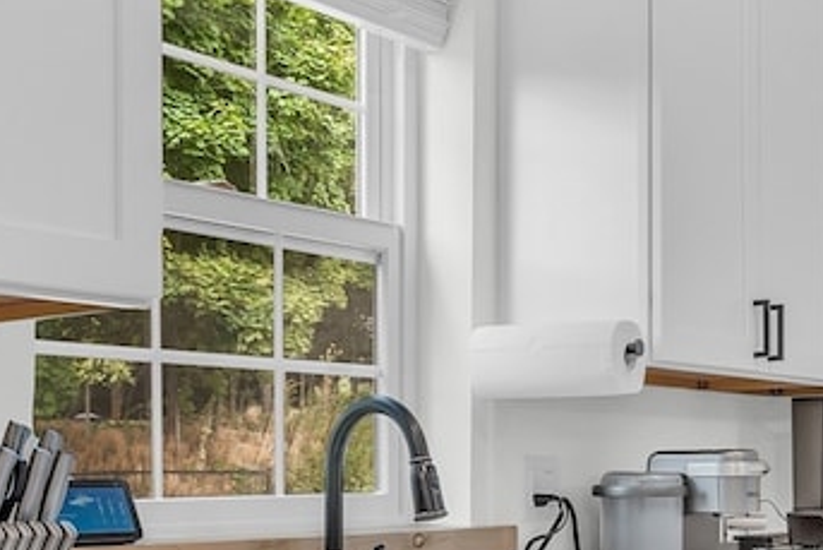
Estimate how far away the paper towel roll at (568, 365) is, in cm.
251.2
